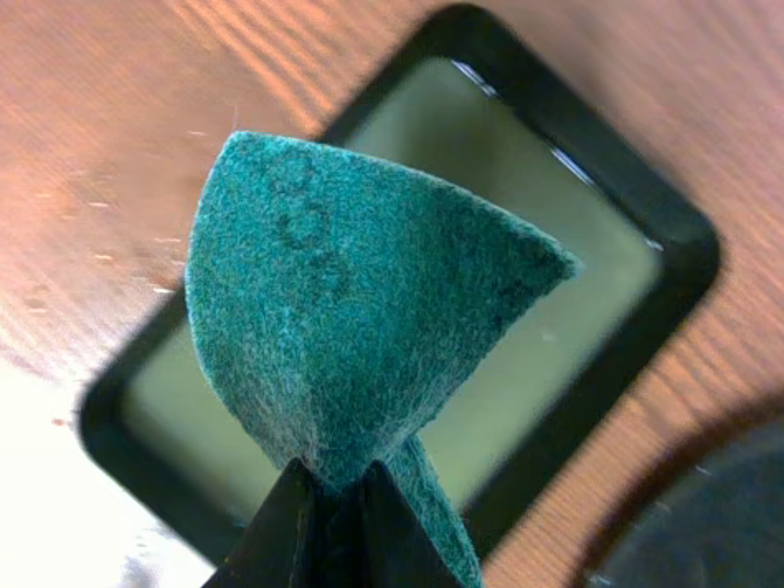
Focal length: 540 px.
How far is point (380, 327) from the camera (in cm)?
8.6
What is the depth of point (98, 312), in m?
0.270
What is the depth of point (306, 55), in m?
0.280
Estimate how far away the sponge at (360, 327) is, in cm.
9.0
